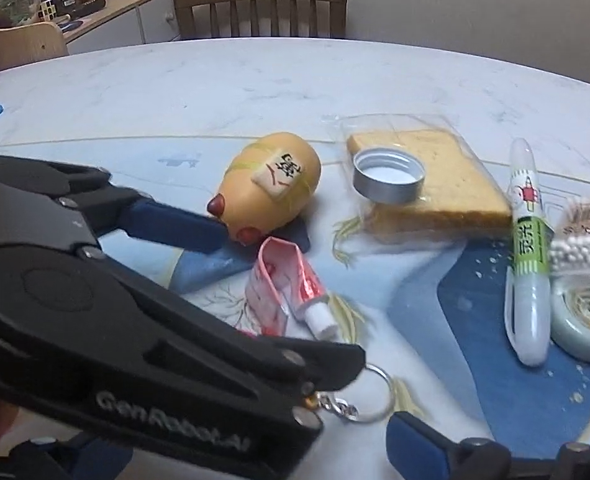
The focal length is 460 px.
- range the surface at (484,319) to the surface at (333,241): 95 mm
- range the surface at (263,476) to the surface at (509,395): 135 mm
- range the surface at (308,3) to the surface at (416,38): 300 mm
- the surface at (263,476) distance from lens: 96 mm
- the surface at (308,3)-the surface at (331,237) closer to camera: the surface at (331,237)
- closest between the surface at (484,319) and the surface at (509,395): the surface at (509,395)
